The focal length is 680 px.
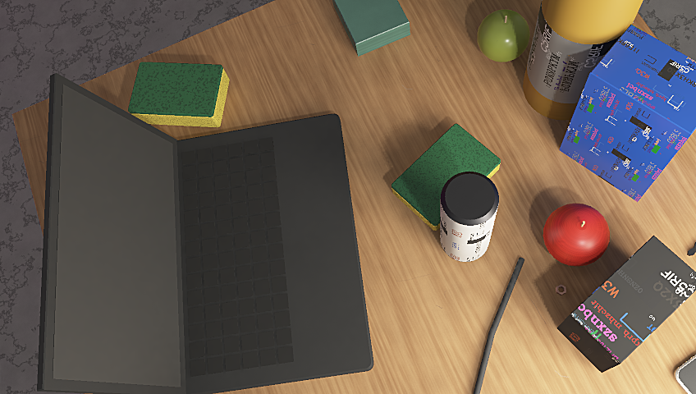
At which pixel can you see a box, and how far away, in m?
(634,112), 0.609 m

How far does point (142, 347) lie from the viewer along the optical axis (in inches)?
26.19

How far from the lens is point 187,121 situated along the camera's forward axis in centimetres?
82.0

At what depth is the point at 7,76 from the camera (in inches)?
72.77

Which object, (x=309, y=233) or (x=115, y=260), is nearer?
(x=115, y=260)

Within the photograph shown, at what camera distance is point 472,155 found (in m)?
0.75

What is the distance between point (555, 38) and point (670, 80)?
113 millimetres

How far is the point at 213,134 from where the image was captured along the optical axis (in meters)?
0.81

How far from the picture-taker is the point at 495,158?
744 mm

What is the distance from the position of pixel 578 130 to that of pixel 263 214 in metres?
0.35

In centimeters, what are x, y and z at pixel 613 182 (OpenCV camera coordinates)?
(28.9, -1.6, 73.4)

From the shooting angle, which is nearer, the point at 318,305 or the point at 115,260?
the point at 115,260

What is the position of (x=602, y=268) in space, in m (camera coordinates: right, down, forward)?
(0.268, 0.076, 0.711)

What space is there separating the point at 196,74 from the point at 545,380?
1.728ft

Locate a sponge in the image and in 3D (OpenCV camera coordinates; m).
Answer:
(180, 93), at (-0.202, -0.124, 0.813)

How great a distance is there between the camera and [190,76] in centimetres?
82.0

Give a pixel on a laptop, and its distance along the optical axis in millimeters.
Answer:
[194, 255], 761 millimeters

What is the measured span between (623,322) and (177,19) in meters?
1.54

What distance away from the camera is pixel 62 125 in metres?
0.65

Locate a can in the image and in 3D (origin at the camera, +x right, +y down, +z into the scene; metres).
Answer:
(467,215), at (0.108, 0.017, 0.610)

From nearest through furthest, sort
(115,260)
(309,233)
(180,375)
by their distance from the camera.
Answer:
(115,260) < (180,375) < (309,233)
